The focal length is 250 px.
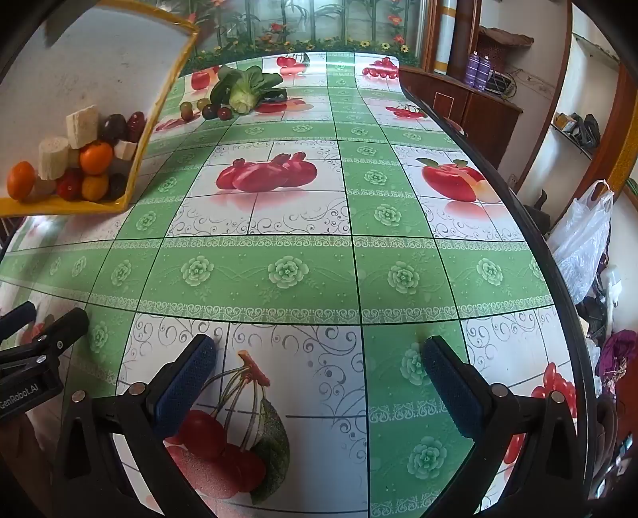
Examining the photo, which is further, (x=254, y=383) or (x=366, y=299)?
(x=366, y=299)

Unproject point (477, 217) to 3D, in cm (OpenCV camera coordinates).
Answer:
(13.3, -4.0, 16.9)

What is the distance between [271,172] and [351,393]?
17.9cm

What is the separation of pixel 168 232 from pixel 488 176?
0.30 m

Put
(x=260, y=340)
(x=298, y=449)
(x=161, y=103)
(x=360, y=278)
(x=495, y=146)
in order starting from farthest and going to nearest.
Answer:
(x=495, y=146), (x=161, y=103), (x=360, y=278), (x=260, y=340), (x=298, y=449)

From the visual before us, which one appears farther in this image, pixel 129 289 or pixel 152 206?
pixel 152 206

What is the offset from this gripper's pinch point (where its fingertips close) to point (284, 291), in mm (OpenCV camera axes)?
(-19, -23, 1)

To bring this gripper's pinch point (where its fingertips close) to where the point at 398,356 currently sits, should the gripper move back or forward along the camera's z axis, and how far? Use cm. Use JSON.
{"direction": "back", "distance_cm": 2.0}

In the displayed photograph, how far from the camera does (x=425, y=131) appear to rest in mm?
267

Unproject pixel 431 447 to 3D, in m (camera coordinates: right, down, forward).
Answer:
(0.053, 0.084, 0.080)

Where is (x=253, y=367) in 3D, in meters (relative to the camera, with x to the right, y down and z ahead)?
(-0.030, 0.048, 0.106)

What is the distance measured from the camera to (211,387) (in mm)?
98

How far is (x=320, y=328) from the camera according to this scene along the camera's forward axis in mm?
118

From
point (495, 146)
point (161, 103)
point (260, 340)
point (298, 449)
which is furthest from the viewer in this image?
point (495, 146)

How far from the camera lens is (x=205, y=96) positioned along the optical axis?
1.290 feet

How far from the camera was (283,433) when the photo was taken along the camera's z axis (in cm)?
8.8

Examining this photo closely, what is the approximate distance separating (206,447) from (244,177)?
0.20 meters

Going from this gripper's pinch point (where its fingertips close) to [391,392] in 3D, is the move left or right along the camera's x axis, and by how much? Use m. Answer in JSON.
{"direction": "right", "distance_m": 0.033}

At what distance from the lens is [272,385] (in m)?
0.10

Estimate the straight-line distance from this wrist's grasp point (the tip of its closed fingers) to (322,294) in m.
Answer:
0.02

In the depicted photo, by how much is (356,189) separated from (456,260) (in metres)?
0.09

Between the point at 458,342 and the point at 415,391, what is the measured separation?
0.123 ft

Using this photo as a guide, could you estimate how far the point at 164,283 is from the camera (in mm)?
133

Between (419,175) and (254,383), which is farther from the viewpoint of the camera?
(419,175)

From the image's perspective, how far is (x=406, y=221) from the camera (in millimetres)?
164

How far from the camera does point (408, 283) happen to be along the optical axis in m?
0.13

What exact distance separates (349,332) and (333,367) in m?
0.02
